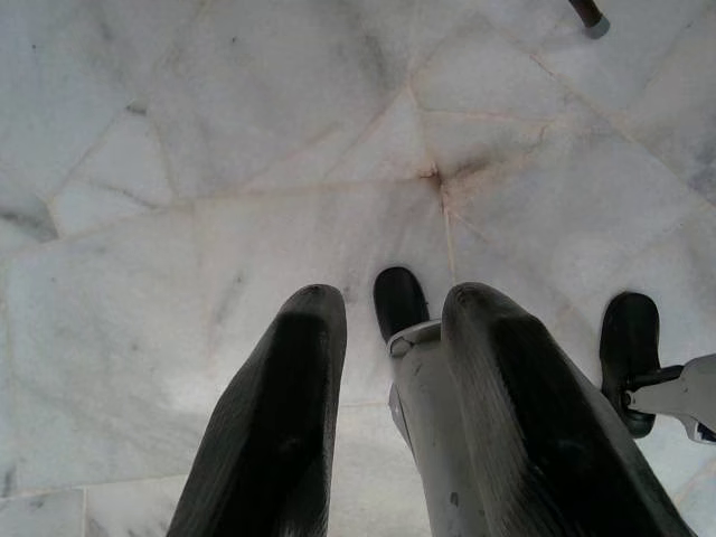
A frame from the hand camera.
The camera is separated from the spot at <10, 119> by 71.5 centimeters.
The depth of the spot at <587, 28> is 64.9 centimeters.
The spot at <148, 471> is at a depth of 70.1 centimeters.
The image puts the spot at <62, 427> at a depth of 71.2 centimeters.
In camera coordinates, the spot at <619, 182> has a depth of 65.0 centimeters.
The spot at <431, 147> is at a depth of 66.7 centimeters.
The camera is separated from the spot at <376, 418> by 67.6 centimeters.
